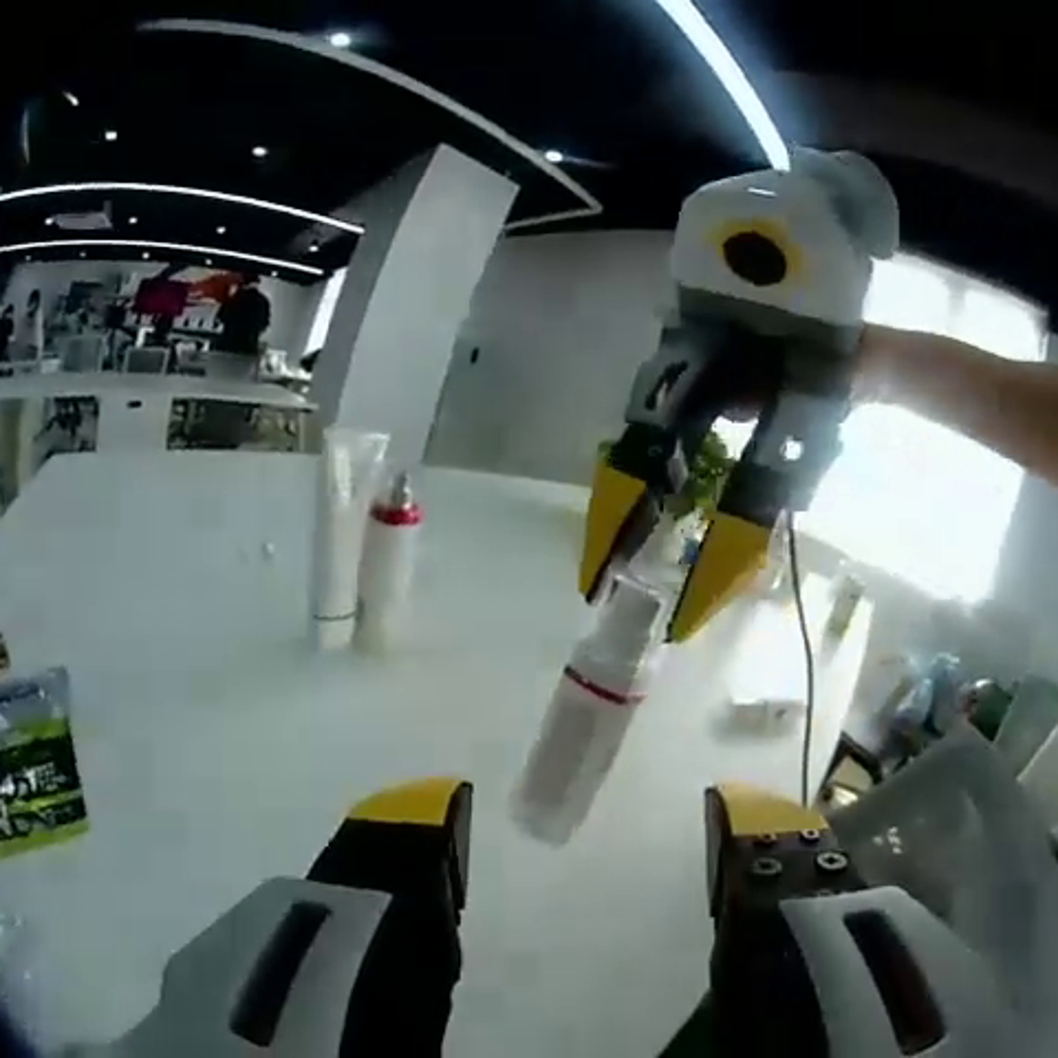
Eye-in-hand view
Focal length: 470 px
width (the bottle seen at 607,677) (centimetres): 2.9
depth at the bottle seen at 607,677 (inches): 6.3
